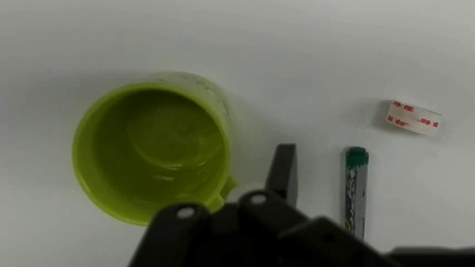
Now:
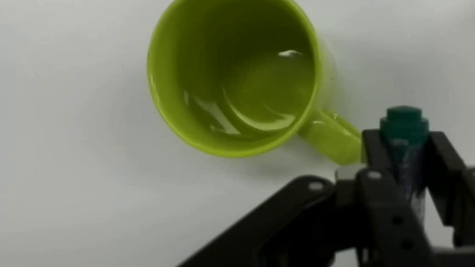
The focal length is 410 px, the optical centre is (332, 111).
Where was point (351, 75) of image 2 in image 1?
[246, 134]
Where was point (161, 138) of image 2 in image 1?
[53, 147]
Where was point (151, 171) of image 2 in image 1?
[35, 174]
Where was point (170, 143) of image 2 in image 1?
[61, 153]
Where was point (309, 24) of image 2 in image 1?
[226, 139]
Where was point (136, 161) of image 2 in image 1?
[19, 162]
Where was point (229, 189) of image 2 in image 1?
hidden
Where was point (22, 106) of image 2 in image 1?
out of view
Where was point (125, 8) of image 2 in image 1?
[40, 15]
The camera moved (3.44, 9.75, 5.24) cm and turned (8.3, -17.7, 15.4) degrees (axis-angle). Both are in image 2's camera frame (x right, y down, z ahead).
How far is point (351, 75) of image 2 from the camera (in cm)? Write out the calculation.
Same point in image 1: (246, 134)
Lens distortion: small
With the camera's turn undone = (246, 134) rotated by (-8.3, 17.7, -15.4) degrees = (390, 199)
Disparity in y = 199 − 75 = 124 px
Pixels from centre = 199 − 111 = 88 px
Depth = (focal length × move down − pixels from centre × move ahead) ÷ disparity = (410 × 9.75 − 88 × 5.24) ÷ 124 = (3997.5 − 461.12) ÷ 124 = 3536.38 ÷ 124 = 28.5 cm
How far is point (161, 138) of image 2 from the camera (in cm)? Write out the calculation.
Same point in image 1: (53, 147)
Lens distortion: small
With the camera's turn undone = (53, 147) rotated by (-8.3, 17.7, -15.4) degrees = (227, 249)
Disparity in y = 249 − 138 = 111 px
Pixels from centre = 249 − 111 = 138 px
Depth = (focal length × move down − pixels from centre × move ahead) ÷ disparity = (410 × 9.75 − 138 × 5.24) ÷ 111 = (3997.5 − 723.12) ÷ 111 = 3274.38 ÷ 111 = 29.5 cm
